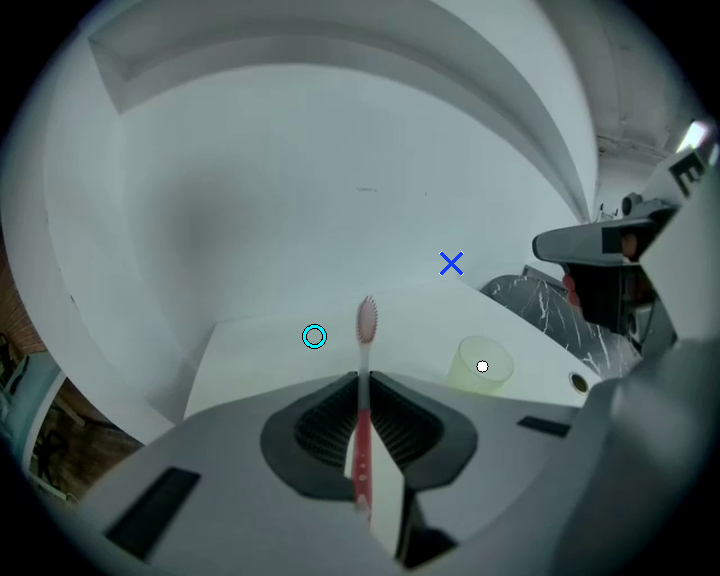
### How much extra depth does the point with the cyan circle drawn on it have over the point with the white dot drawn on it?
14.8 centimeters

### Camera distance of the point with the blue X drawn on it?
56.8 centimeters

